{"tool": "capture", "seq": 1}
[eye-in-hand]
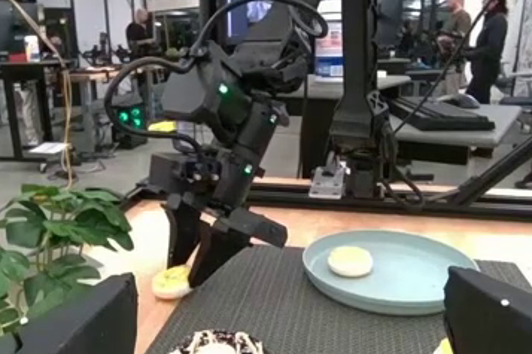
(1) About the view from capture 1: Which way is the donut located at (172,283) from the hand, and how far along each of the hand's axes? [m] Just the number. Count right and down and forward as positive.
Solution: [-0.086, 0.202, 0.351]
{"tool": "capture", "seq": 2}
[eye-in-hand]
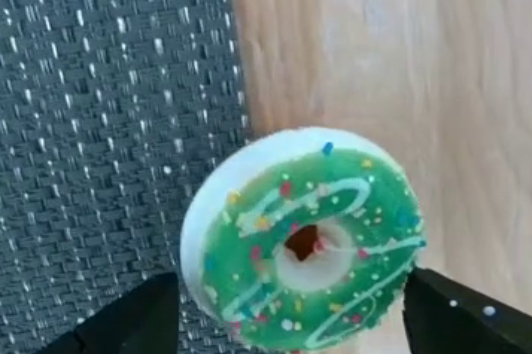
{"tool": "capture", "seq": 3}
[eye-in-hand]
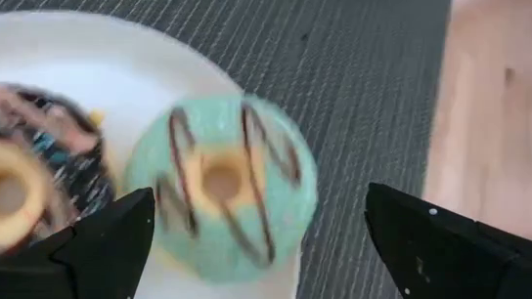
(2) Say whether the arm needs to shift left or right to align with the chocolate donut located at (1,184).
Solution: left
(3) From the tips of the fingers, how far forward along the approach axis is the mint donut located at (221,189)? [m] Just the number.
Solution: 0.025
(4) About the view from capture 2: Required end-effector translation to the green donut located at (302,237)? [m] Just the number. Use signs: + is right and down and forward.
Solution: [0.002, -0.014, -0.005]
